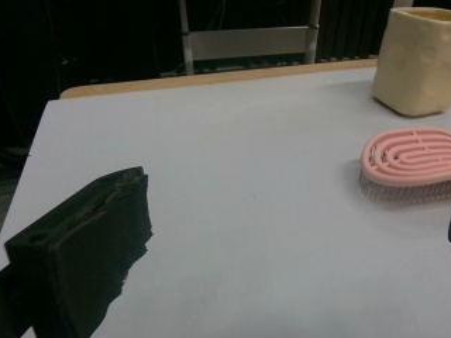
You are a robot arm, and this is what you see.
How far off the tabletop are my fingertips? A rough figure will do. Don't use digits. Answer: ninety-four millimetres
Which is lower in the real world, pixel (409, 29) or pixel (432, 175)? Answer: pixel (432, 175)
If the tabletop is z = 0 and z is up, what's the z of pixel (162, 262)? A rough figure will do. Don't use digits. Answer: zero millimetres
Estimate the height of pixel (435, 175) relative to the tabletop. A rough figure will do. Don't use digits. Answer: thirty-five millimetres
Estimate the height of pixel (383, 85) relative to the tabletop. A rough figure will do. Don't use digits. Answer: twenty-eight millimetres
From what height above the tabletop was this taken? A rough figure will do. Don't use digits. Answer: one hundred sixty-seven millimetres
